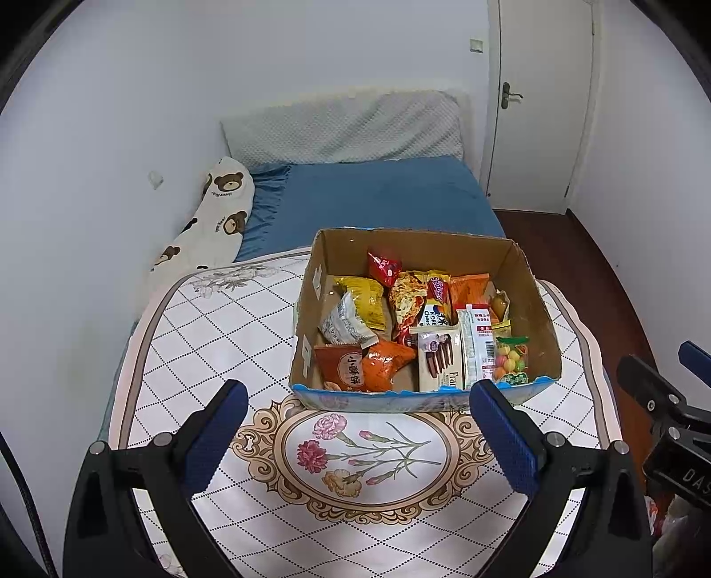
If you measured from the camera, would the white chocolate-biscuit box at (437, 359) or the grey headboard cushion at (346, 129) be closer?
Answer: the white chocolate-biscuit box
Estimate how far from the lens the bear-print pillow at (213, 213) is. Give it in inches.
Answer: ~44.3 inches
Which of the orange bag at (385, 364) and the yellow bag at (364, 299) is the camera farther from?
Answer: the yellow bag
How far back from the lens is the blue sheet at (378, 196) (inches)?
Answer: ~47.4 inches
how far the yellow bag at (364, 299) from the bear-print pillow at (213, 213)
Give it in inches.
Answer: ~43.6 inches
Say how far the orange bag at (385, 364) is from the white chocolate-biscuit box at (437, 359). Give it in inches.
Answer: ~2.7 inches
